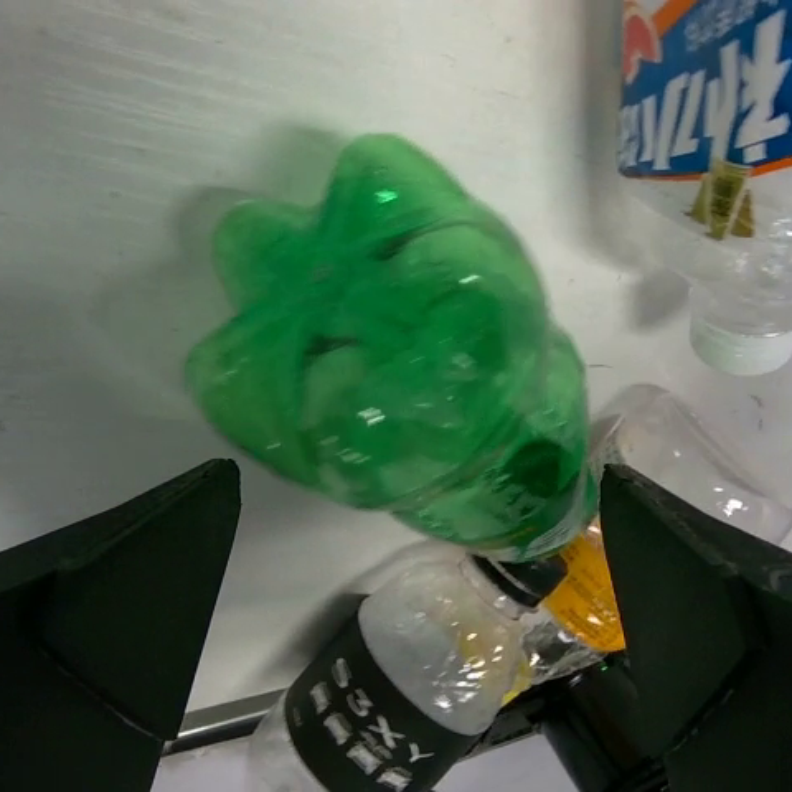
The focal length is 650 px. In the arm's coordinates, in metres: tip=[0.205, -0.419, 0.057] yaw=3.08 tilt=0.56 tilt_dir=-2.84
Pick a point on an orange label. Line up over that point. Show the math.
Orange label: pixel (581, 603)
Where the gripper would land: (416, 475)
Gap right in the picture ≈ 0.061 m
Gap up in the picture ≈ -0.092 m
Picture right, in the arm's axes = (cos(yaw), sin(yaw)) = (cos(3.08), sin(3.08)) = (-0.998, 0.062)
Picture up, in the arm's axes = (-sin(yaw), cos(yaw)) = (-0.062, -0.998)
Move = gap right · picture right + gap up · picture up = 0.061 · (-0.998, 0.062) + (-0.092) · (-0.062, -0.998) = (-0.055, 0.096) m
New position = tip + move = (0.205, -0.419) + (-0.055, 0.096) = (0.150, -0.323) m
Length of the move = √((-0.055)² + 0.096²) = 0.111 m
Lined up before the move (within 0.02 m)? 0.111 ≥ 0.02, so no
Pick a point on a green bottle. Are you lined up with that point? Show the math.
Green bottle: pixel (395, 367)
Where the gripper would land: (416, 475)
Gap right in the picture ≈ -0.014 m
Gap up in the picture ≈ 0.051 m
Picture right, in the arm's axes = (cos(yaw), sin(yaw)) = (cos(3.08), sin(3.08)) = (-0.998, 0.062)
Picture up, in the arm's axes = (-sin(yaw), cos(yaw)) = (-0.062, -0.998)
Move = gap right · picture right + gap up · picture up = -0.014 · (-0.998, 0.062) + 0.051 · (-0.062, -0.998) = (0.011, -0.052) m
New position = tip + move = (0.205, -0.419) + (0.011, -0.052) = (0.216, -0.471) m
Length of the move = √(0.011² + (-0.052)²) = 0.053 m
Lined up (within 0.02 m)? 0.053 ≥ 0.02, so no
